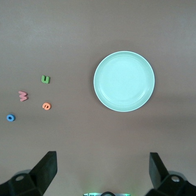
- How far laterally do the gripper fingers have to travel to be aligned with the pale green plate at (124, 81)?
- 4.6 cm to the right.
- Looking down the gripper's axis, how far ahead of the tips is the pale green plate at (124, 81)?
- 38.1 cm.
